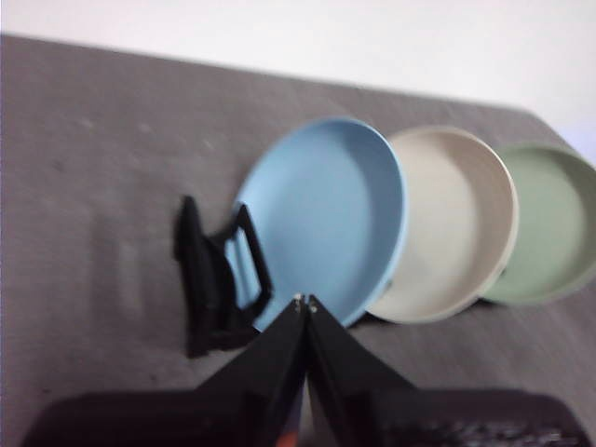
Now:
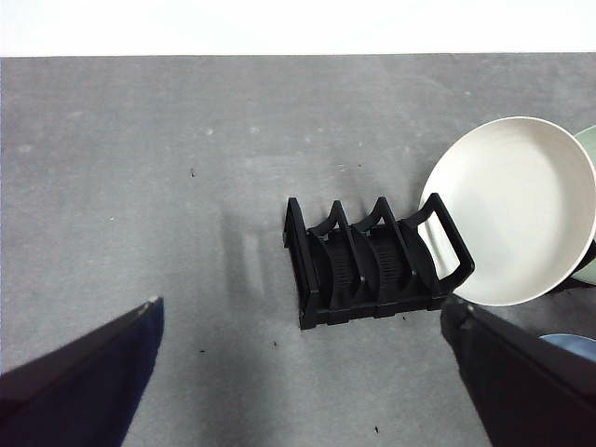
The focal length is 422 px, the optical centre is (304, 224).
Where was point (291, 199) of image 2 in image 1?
[184, 197]
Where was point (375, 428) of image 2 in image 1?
out of view
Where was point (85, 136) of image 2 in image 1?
out of view
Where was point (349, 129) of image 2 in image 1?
[255, 140]
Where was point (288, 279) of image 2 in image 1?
[175, 297]
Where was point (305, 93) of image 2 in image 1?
[208, 99]
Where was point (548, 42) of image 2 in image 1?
[440, 87]
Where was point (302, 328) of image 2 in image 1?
[190, 356]
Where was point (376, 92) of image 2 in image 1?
[284, 109]
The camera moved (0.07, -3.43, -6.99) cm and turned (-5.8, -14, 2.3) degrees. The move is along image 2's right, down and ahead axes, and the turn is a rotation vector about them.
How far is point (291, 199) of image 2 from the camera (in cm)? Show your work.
Match in image 1: (184, 197)
Lens distortion: small
Without the rotation = (184, 197) rotated by (5.8, 14, -2.3) degrees = (288, 158)
Parallax in y = 158 - 199 = -41 px
Pixels from centre = 158 - 224 = -66 px
Depth = (focal length * move down - pixels from centre * move ahead) / parallax = (422 * (-3.43) - (-66) * (-6.99)) / (-41) = (-1447.46 - 461.34) / (-41) = -1908.8 / (-41) = 46.6 cm
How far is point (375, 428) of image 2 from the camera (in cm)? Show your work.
Match in image 1: out of view, so can't triangulate
Estimated depth ~ 40.0 cm
